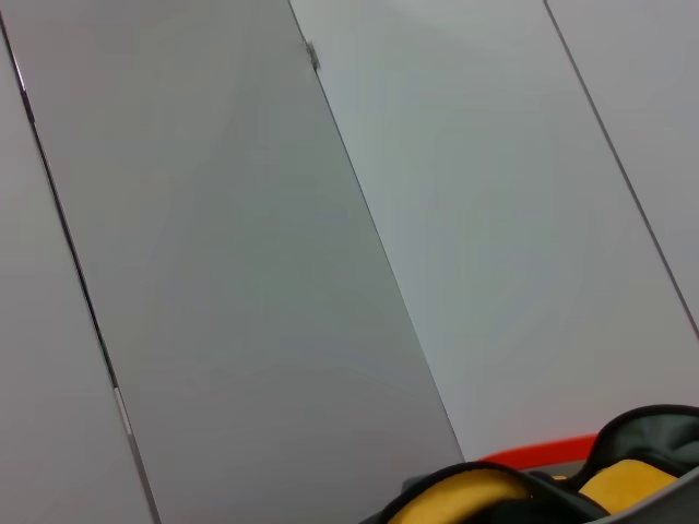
1. Measure how far the yellow towel at 617,480 and the spot at pixel 649,28 are from each other.
I'd say 43.9 centimeters.
2. please estimate depth for the yellow towel at 617,480
63.3 centimeters, roughly.
3. How much distance separates the camera from the spot at pixel 428,468?
The depth is 87.0 centimeters.
4. What depth would a depth sensor at the camera report for the spot at pixel 158,180?
It's 84.1 centimeters away.
5. What's the distance to the spot at pixel 649,28 from the camera position?
Around 65.4 centimeters.
6. From where this photo was taken, how far away is the spot at pixel 477,345?
Looks like 84.9 centimeters.
